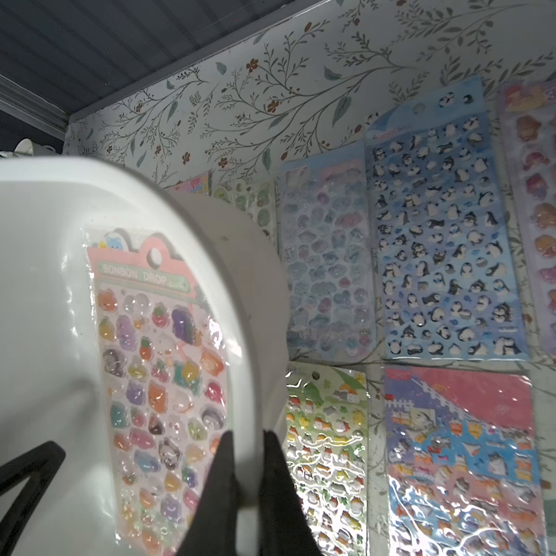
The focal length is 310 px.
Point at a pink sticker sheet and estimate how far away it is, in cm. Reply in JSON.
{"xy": [463, 458], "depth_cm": 23.3}
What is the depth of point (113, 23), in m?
0.47
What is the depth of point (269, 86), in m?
0.39
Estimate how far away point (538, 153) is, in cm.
23.5
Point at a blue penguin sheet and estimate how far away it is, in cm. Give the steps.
Pixel: (451, 302)
Edges: (419, 96), (457, 358)
Apparent span = √((457 - 419)² + (358 - 96)²) = 265 px
Physical span ≈ 21.9 cm
Distance from the camera = focal length · physical span / apparent span = 310 · 21.9 / 265 = 25.6 cm
